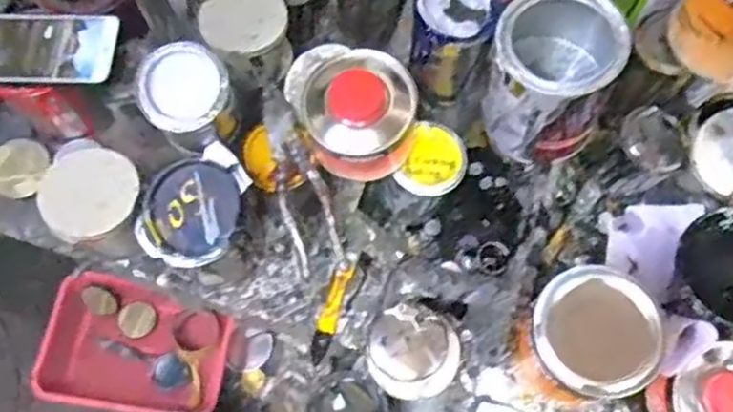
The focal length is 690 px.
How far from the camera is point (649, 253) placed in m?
0.737

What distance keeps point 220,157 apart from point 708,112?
0.476 metres

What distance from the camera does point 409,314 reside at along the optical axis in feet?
2.253

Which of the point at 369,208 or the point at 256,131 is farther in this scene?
the point at 369,208

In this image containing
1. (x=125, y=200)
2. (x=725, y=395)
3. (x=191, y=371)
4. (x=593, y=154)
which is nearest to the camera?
(x=725, y=395)

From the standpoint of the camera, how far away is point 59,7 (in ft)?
2.413

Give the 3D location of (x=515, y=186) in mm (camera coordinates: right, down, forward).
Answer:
(165, -22, 767)

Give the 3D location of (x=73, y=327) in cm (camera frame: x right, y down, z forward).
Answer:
(-51.5, 21.3, 121.5)

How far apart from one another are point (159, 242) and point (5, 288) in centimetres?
119.2

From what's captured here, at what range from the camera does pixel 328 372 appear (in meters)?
1.253

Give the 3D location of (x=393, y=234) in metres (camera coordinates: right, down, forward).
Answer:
(0.029, 0.030, 0.731)

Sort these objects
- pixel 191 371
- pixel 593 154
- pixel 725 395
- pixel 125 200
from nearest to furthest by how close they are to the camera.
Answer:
pixel 725 395
pixel 125 200
pixel 593 154
pixel 191 371

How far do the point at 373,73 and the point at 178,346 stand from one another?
2.663ft

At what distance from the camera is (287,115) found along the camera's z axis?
65.6cm

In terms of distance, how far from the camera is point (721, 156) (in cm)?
67.0

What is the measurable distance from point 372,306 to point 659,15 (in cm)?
41.3

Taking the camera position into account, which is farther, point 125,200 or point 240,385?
point 240,385

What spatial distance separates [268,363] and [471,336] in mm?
652

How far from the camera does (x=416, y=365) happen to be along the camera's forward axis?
741 mm

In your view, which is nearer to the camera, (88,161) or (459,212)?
(88,161)

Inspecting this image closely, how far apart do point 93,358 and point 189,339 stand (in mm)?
176

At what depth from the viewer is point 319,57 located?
0.679 metres

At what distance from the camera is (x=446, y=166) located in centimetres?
66.0
